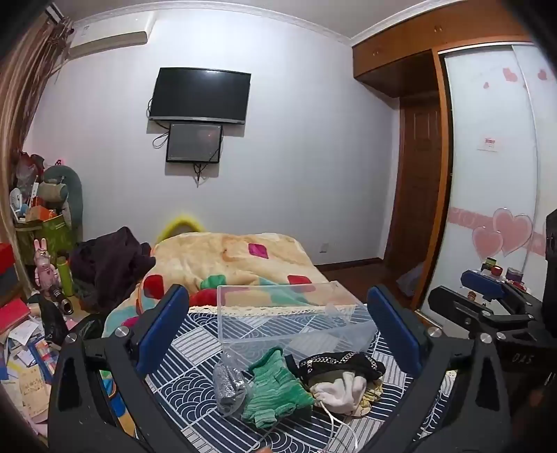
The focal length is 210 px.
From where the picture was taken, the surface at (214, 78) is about 1.3 m away.
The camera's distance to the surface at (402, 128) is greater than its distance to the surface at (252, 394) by 1.8 m.
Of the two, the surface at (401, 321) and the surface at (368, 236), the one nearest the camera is the surface at (401, 321).
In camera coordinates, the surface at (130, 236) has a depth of 0.8 m.
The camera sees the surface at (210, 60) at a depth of 1.3 m.
